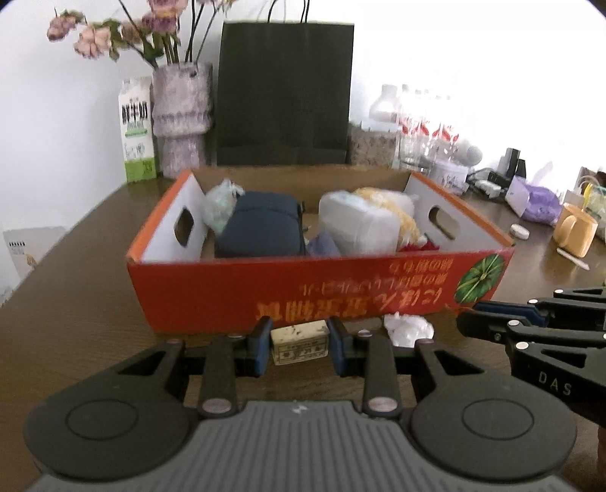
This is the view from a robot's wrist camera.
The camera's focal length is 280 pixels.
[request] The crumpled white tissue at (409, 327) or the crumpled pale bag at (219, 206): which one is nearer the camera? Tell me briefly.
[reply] The crumpled white tissue is in front.
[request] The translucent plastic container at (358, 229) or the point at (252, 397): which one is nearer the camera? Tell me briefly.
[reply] The point at (252, 397) is in front.
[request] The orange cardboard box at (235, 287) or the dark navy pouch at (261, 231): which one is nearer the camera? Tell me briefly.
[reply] The orange cardboard box is in front.
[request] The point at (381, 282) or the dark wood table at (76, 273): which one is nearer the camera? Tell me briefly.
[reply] The point at (381, 282) is in front.
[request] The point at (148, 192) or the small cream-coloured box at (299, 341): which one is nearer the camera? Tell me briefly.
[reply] The small cream-coloured box at (299, 341) is in front.
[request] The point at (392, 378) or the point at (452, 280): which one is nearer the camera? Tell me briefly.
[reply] The point at (392, 378) is in front.
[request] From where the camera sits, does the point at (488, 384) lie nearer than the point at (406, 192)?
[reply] yes
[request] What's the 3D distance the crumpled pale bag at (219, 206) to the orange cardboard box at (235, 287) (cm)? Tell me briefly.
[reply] Looks like 14.8 centimetres.
